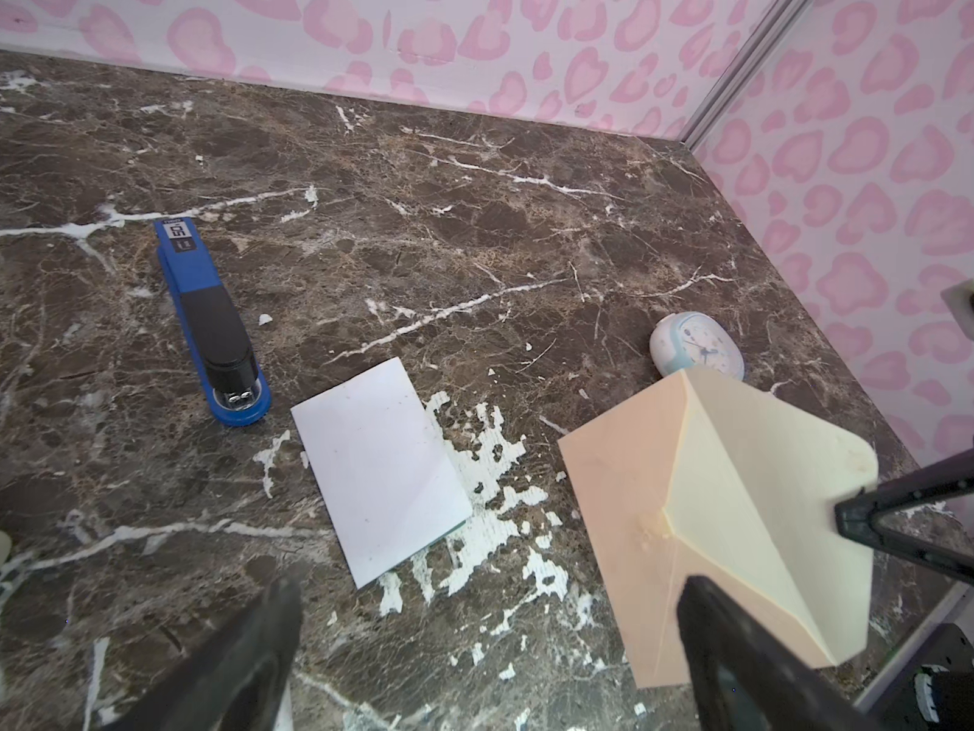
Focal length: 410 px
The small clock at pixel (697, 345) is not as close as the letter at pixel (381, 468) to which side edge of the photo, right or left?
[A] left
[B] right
A
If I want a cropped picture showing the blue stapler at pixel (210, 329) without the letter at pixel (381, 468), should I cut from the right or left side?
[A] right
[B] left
A
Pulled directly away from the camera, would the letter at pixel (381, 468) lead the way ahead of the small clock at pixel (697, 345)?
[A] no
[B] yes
A
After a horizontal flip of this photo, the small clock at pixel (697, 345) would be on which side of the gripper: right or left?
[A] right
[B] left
B
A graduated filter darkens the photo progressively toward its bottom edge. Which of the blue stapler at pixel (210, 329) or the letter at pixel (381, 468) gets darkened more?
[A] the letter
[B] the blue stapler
A
